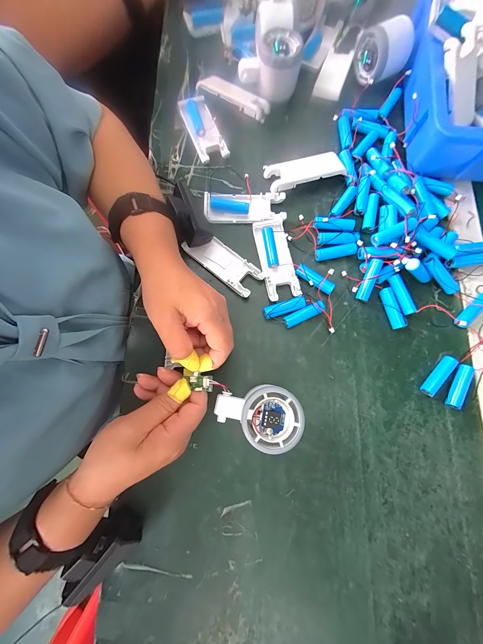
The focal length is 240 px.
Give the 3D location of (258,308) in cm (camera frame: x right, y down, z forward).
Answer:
(2.1, -1.7, 30.1)

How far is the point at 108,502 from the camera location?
20.7cm

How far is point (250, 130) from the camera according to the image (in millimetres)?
351

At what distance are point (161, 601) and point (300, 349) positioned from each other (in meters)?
0.286

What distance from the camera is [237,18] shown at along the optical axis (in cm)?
38.4

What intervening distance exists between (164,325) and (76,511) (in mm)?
164

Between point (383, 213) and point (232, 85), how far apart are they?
0.280 m

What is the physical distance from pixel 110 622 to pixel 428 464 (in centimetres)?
35.6

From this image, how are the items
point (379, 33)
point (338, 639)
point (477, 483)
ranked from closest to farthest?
point (338, 639), point (477, 483), point (379, 33)

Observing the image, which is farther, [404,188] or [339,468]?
[404,188]

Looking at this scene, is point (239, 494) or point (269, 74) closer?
point (239, 494)

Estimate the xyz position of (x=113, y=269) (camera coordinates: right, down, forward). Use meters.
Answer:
(-0.135, -0.055, 0.256)

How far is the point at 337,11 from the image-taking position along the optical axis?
0.375 meters

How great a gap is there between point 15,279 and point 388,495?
0.401 meters

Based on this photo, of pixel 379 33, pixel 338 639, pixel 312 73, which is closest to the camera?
pixel 338 639

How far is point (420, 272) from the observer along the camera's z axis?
0.292 metres

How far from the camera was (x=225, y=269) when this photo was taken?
1.007ft

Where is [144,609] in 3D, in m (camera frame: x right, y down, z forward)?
(-0.094, 0.277, 0.233)

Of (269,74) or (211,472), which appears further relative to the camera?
(269,74)

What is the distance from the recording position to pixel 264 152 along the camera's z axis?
34.6 centimetres

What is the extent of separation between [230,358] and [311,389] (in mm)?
101

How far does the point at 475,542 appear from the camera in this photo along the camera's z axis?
0.248m

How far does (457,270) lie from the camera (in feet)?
0.992
